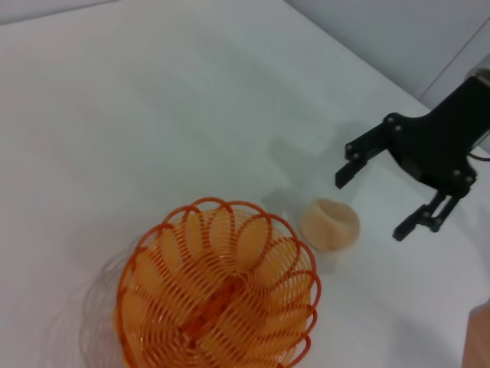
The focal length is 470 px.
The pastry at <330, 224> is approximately 5.8 centimetres in width.
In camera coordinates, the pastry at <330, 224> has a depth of 43.7 centimetres.
